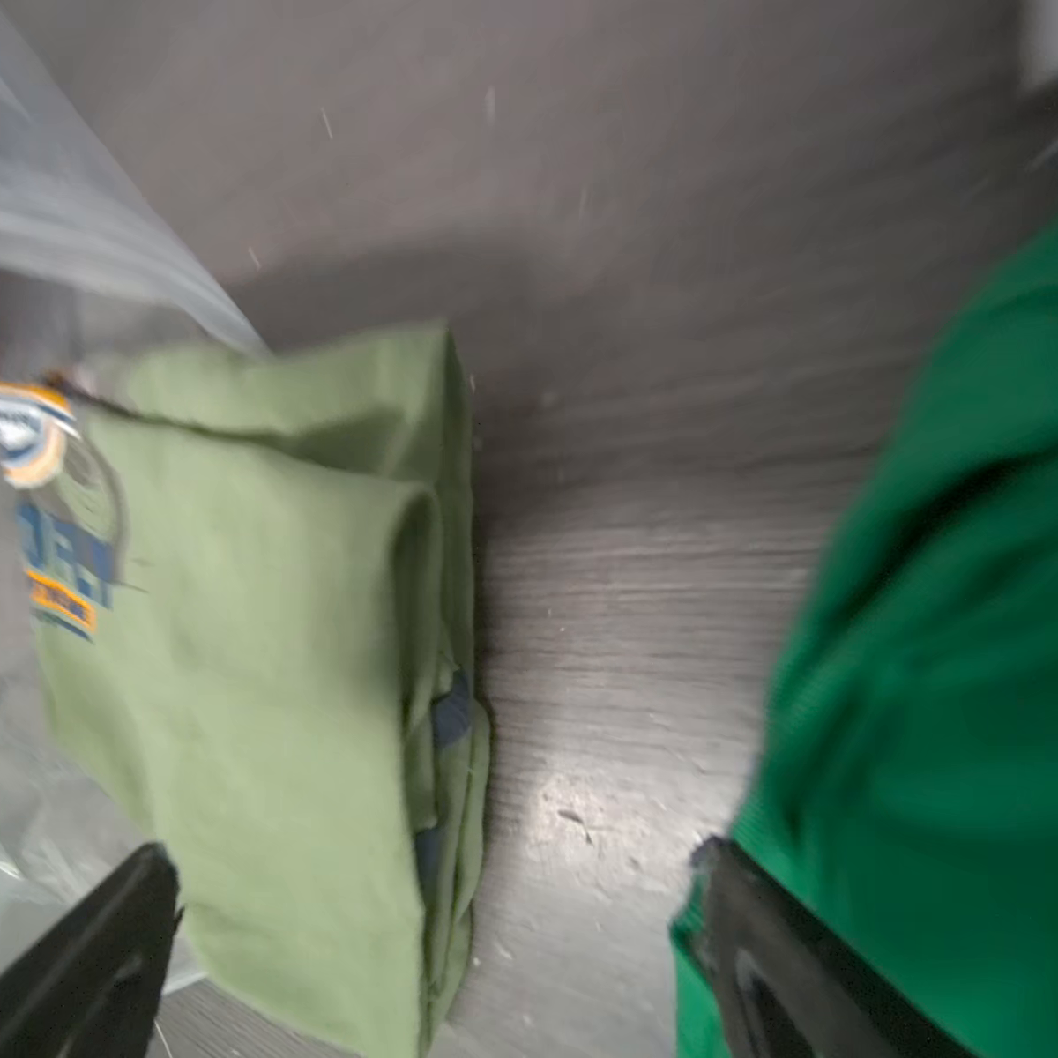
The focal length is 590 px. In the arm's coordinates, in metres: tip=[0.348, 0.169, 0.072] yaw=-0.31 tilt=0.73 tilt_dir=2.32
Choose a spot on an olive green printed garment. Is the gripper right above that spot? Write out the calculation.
Olive green printed garment: pixel (258, 595)
Going straight down, the gripper lands at: (608, 740)
Offset right in the image ≈ -0.062 m
Offset up in the image ≈ 0.030 m
Image right, in the arm's axes = (cos(yaw), sin(yaw)) = (cos(-0.31), sin(-0.31)) = (0.952, -0.305)
Image up, in the arm's axes = (-sin(yaw), cos(yaw)) = (0.305, 0.952)
Move = offset right × image right + offset up × image up = -0.062 × (0.952, -0.305) + 0.030 × (0.305, 0.952) = (-0.050, 0.047) m
Goal = tip + move = (0.348, 0.169) + (-0.050, 0.047) = (0.298, 0.216) m
Length of the move = √((-0.050)² + 0.047²) = 0.069 m
Lined up (within 0.02 m)? 0.069 ≥ 0.02, so no
